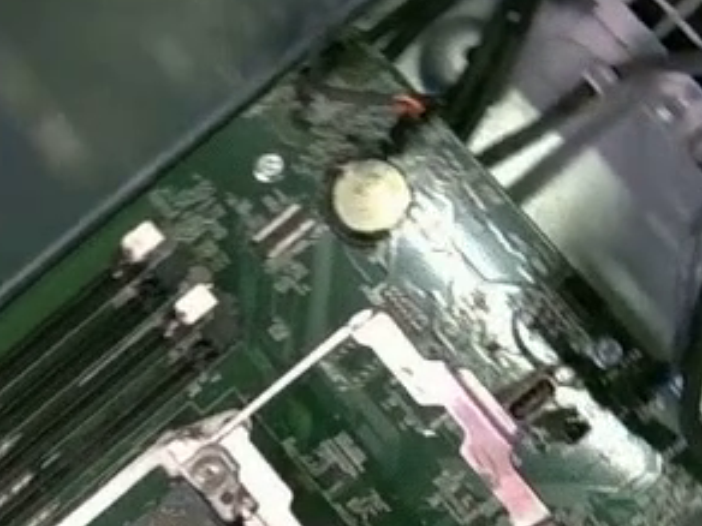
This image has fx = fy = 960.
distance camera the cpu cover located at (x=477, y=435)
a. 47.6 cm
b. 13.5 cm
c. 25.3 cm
c.
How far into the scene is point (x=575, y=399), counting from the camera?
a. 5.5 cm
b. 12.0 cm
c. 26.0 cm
c.
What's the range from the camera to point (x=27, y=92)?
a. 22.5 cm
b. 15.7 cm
b.
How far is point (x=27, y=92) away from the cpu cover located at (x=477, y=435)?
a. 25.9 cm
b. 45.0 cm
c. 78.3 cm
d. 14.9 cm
d.
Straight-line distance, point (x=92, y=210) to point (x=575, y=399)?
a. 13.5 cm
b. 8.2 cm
a.
